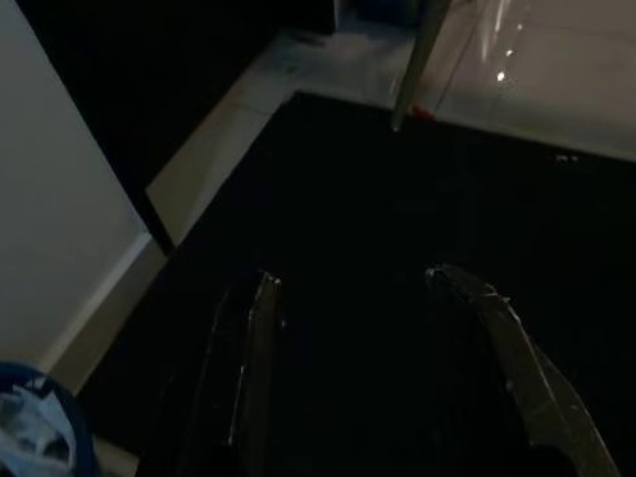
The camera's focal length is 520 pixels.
Give me the direct distance from the point at x=273, y=130 to the point at x=554, y=172. (Unit: inches) Reply in plain English. They're about 23.7 in apart.
Give me the direct distance from the point at x=509, y=377 to the point at x=117, y=443. (Unit: inches) Reply in plain English. They're about 34.3 in apart.
Give me the direct distance from the point at x=236, y=149 to the point at x=123, y=362. (Unit: inches) Reply in plain English. They're about 20.2 in apart.
What's farther from the viewpoint: the point at x=123, y=362 or the point at x=554, y=172? Reply in plain English. The point at x=554, y=172, it's more distant.
Work out how far the point at x=117, y=443 is from the camera's viewpoint. (Unit: inches) Reply in plain English. Somewhere near 32.3 in.
What is the range offset of the point at x=45, y=250 behind the point at x=509, y=377 in inches? Reply in plain English. Approximately 26.1 in.
i need the depth for the point at x=236, y=149
(Unit: inches) Reply in plain English. It's about 46.1 in away.
